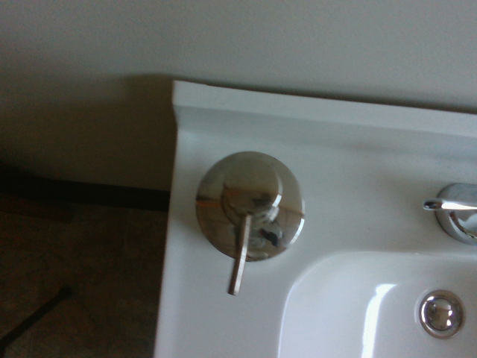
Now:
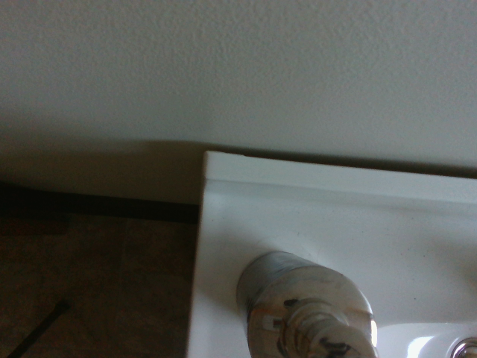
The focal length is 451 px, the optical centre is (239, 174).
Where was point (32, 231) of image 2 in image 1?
[37, 214]
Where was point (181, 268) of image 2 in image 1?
hidden
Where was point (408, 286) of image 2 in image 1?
[363, 216]
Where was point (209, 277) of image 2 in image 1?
[182, 206]
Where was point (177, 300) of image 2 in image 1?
hidden
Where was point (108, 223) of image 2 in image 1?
[111, 213]
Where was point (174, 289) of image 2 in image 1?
hidden
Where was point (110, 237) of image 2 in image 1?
[112, 226]
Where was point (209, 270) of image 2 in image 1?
[183, 199]
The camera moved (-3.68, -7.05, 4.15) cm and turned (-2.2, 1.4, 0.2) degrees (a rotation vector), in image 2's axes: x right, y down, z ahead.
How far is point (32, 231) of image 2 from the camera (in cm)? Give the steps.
Match in image 1: (37, 214)
Lens distortion: small
With the camera's turn undone = (37, 214) rotated by (2.2, -1.4, -0.2) degrees = (24, 198)
Disparity in y = 198 - 231 = -33 px
Pixels from centre = 198 - 174 = 24 px
Depth = (focal length * move down - pixels from centre * move ahead) / disparity = (451 * (-7.05) - 24 * 4.15) / (-33) = (-3179.55 - 99.6) / (-33) = -3279.15 / (-33) = 99.4 cm
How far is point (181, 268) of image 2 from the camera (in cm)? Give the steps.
Match in image 1: hidden, so can't triangulate
Estimated depth: about 120.5 cm
